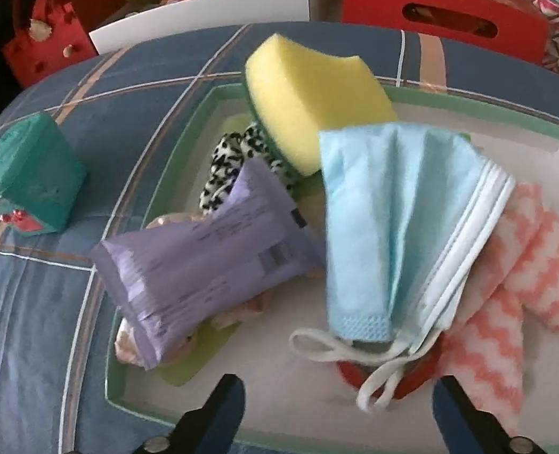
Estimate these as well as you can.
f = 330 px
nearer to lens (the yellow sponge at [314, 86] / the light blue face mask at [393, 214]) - The light blue face mask.
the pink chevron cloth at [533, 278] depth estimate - 13.0 cm.
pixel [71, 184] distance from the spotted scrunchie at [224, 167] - 16.9 cm.
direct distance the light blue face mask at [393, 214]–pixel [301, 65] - 10.4 cm.
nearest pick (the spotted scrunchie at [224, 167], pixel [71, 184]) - The spotted scrunchie at [224, 167].
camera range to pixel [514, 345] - 12.4 cm.
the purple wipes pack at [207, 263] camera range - 15.5 cm.
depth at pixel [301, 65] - 16.9 cm.
